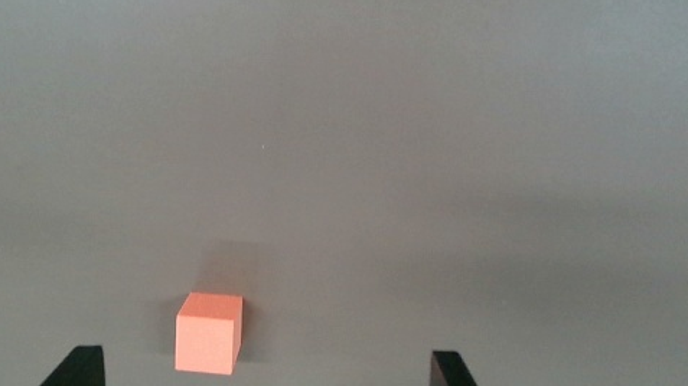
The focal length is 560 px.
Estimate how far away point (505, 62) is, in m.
0.569
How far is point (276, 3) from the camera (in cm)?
56.4
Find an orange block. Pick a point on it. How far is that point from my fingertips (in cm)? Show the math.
Where the fingertips would meet: at (272, 360), depth ≈ 16.4 cm
Orange block: at (208, 336), depth ≈ 57.8 cm
Forward = object depth - fingertip depth = 57.8 - 16.4 = 41.4 cm
Right of the fingertips ≈ -9.4 cm
Down from the fingertips ≈ 12.6 cm
Total distance = √(forward² + right² + down²) = √(41.4² + (-9.4)² + 12.6²) = 44.3 cm
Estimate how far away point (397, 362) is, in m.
0.641
